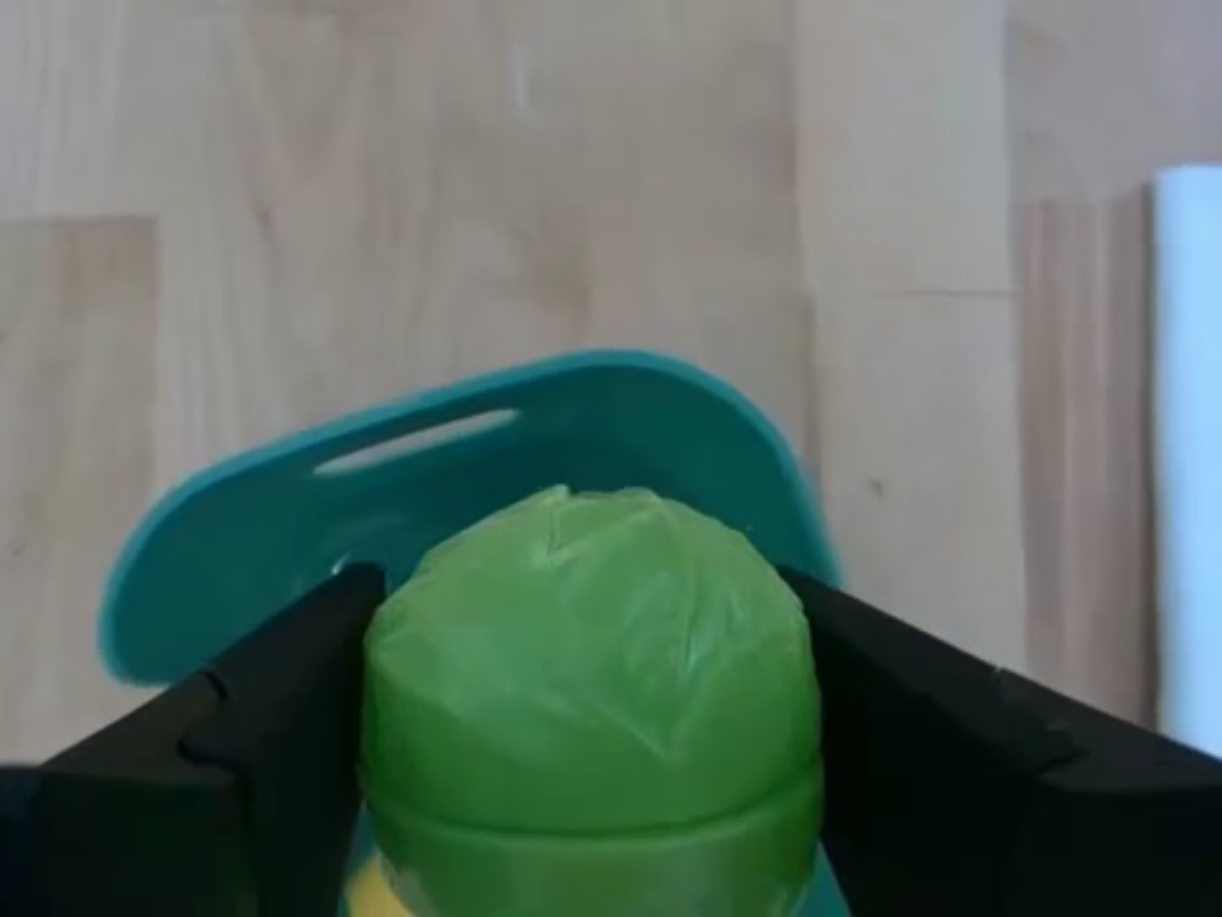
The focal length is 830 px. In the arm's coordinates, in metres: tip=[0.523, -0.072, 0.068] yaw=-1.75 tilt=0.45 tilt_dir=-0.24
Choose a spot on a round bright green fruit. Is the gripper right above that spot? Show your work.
Round bright green fruit: at (584, 666)
Going straight down, the gripper lands at: (584, 610)
Gap right in the picture: about -0.004 m
Gap up in the picture: about -0.002 m
Picture right, in the arm's axes = (cos(yaw), sin(yaw)) = (cos(-1.75), sin(-1.75)) = (-0.178, -0.984)
Picture up, in the arm's axes = (-sin(yaw), cos(yaw)) = (0.984, -0.178)
Move = gap right * picture right + gap up * picture up = -0.004 * (-0.178, -0.984) + (-0.002) * (0.984, -0.178) = (-0.001, 0.004) m
Target = tip + move = (0.523, -0.072) + (-0.001, 0.004) = (0.522, -0.068) m
Length of the move = sqrt((-0.001)^2 + 0.004^2) = 0.004 m
Lined up (within 0.02 m)? 0.004 < 0.02, so yes
